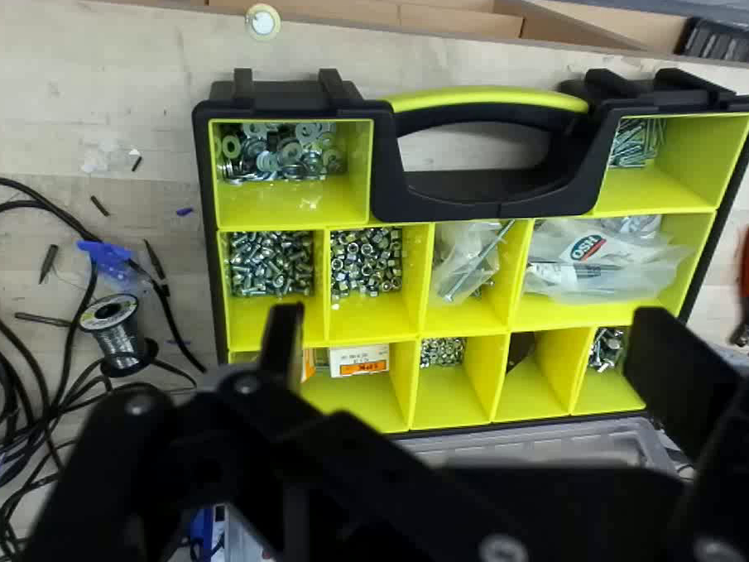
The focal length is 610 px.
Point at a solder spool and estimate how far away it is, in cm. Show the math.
Pixel: (118, 333)
Edge pixels: (102, 297), (134, 372)
Size in pixels = √((134 - 102)² + (372 - 297)²) = 82 px
True size ≈ 7.5 cm
Depth = focal length × true size / size in pixels = 610 × 7.5 / 82 = 55.8 cm
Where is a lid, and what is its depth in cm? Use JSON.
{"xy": [556, 444], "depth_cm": 60.1}
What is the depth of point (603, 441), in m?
0.609
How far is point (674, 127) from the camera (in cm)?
53.0
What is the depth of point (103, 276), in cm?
54.6
